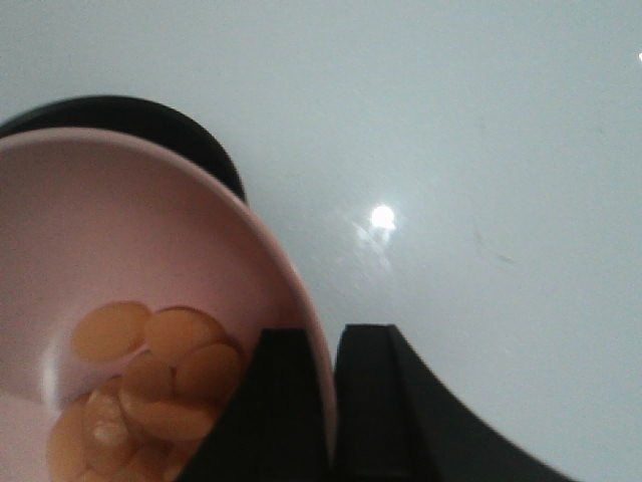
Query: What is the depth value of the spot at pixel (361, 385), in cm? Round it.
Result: 10 cm
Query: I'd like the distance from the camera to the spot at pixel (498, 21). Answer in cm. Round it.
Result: 41 cm
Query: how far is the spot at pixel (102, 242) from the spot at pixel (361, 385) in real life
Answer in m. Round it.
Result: 0.09 m
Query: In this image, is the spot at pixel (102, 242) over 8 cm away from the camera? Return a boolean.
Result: true
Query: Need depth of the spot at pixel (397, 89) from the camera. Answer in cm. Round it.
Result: 39 cm
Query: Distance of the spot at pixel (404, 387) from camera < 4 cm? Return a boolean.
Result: false
